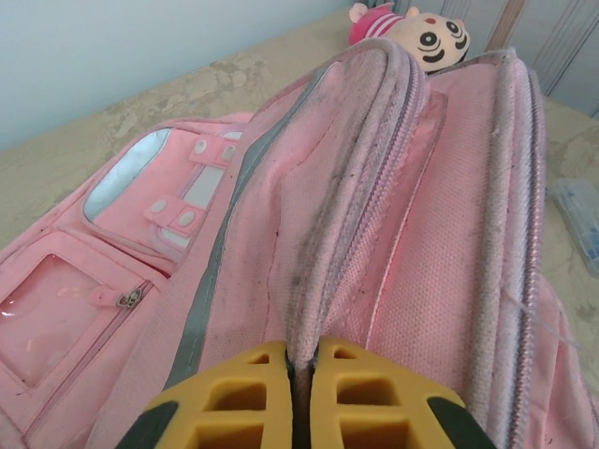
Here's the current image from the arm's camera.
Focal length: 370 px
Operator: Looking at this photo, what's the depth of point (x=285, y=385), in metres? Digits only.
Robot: 0.067
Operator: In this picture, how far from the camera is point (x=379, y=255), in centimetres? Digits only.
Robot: 9.8
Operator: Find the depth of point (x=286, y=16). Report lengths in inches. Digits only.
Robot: 26.9
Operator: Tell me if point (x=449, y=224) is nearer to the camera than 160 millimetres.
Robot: Yep.
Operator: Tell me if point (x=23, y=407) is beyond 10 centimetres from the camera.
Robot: Yep.
